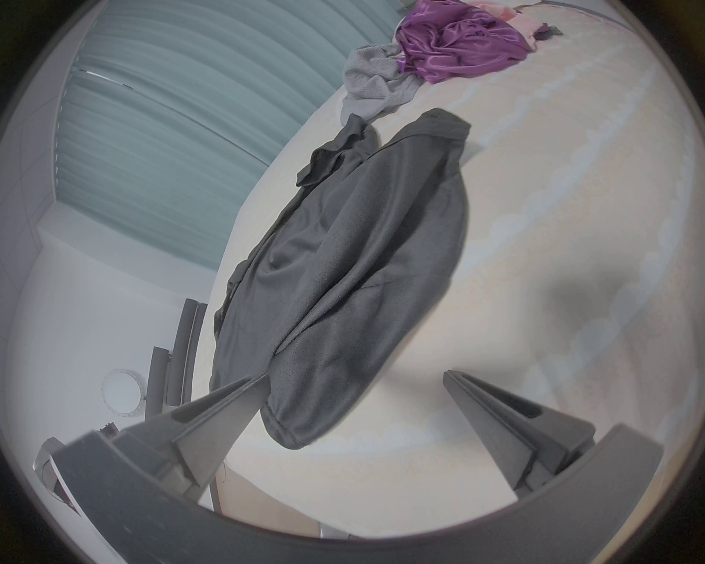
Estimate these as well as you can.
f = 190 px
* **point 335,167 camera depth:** 25.6 centimeters
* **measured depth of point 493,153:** 10.7 centimeters
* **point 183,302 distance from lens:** 180.1 centimeters
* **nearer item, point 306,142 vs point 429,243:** Point 429,243
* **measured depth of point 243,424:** 6.5 centimeters
